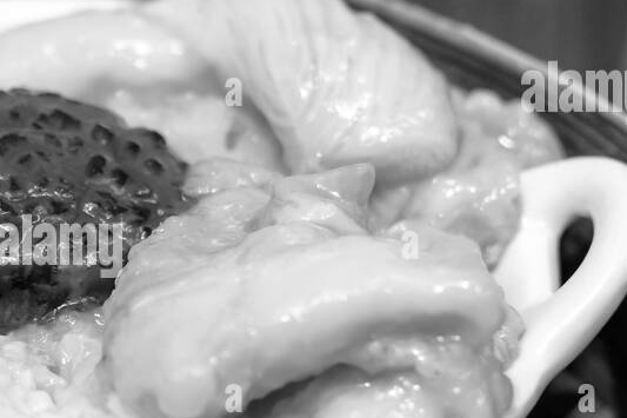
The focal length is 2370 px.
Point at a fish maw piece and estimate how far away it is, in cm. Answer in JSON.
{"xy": [277, 307], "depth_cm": 26.3}
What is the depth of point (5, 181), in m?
0.286
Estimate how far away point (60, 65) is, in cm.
31.7
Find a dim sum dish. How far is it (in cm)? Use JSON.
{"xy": [62, 282], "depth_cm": 28.4}
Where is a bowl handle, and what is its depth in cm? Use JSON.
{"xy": [598, 267], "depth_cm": 29.1}
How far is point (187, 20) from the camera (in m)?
0.321
